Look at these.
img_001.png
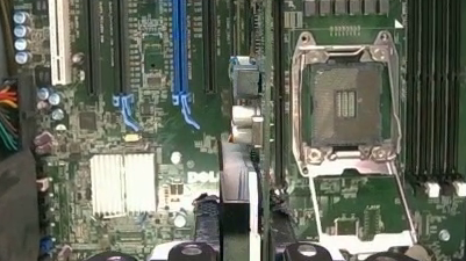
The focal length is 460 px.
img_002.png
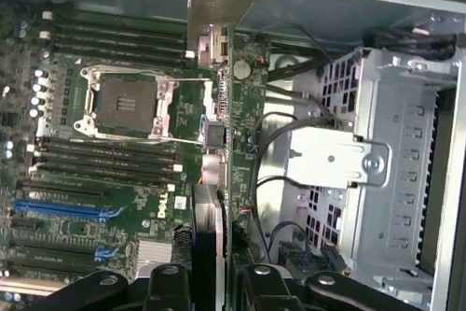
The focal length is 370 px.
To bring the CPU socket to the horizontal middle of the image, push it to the right.
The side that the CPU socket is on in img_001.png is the right.
